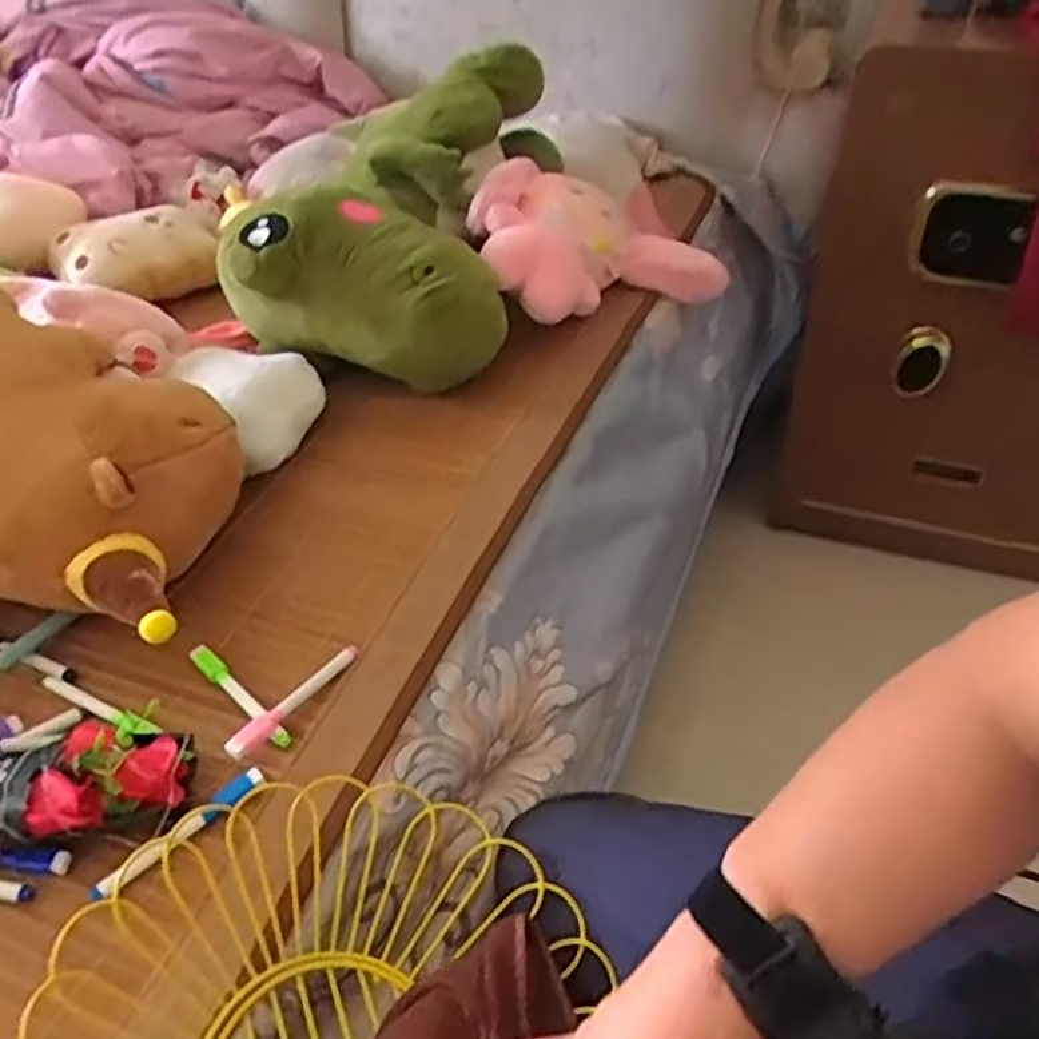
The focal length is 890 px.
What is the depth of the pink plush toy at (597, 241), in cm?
95.0
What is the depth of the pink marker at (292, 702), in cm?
60.5
